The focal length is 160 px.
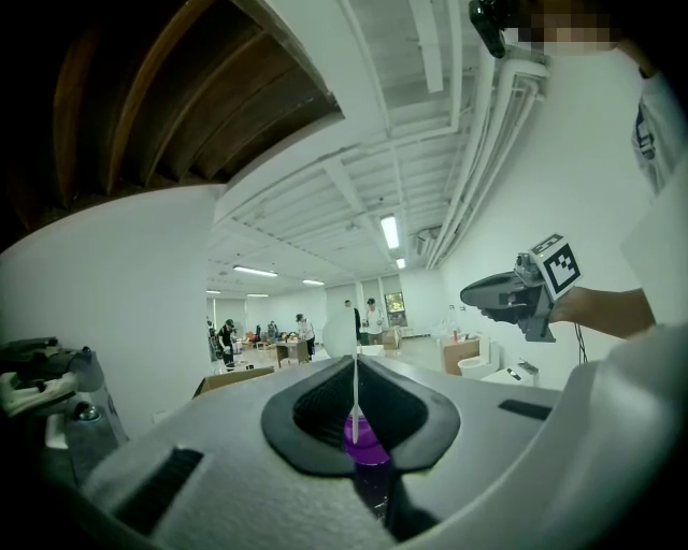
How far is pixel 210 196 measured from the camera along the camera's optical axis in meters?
1.157

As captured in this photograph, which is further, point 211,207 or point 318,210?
point 318,210

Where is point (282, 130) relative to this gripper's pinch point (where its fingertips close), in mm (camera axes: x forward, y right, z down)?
(832, -529, -1162)

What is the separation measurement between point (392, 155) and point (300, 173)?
0.787m

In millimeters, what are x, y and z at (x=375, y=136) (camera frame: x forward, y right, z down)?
(968, 182, -1012)

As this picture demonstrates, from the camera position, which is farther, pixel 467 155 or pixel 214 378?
pixel 467 155

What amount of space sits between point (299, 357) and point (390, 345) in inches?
108.04

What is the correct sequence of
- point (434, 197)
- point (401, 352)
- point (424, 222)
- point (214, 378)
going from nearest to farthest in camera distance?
point (214, 378), point (434, 197), point (424, 222), point (401, 352)

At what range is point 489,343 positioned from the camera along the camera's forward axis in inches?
70.19

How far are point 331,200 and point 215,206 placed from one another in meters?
1.355

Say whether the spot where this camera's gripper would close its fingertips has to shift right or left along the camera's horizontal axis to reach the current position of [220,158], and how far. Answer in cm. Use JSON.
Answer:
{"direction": "left", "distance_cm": 98.4}

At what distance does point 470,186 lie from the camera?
55.89 inches

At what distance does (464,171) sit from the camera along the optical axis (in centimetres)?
117.2

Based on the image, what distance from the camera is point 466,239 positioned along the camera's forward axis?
272.9cm

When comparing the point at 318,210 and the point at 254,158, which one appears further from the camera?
the point at 318,210

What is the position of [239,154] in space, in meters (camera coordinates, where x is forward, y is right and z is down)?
(1.032, -0.947, -1.035)

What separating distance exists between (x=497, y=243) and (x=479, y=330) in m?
1.770

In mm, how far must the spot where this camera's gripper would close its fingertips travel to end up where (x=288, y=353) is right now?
5326

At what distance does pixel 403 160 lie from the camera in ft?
4.800

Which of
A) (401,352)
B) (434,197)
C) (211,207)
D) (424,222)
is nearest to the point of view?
(211,207)

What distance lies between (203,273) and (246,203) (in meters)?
0.810

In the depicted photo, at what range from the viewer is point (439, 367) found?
9.319 ft

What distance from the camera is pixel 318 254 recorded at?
155.27 inches

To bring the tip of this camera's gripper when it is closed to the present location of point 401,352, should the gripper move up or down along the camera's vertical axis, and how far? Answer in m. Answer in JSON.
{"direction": "down", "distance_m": 2.143}

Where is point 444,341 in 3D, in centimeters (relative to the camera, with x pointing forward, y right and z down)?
(266.5, 174.2, 122.1)

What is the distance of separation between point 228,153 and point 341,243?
2707 millimetres

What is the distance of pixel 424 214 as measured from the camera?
263.5 centimetres
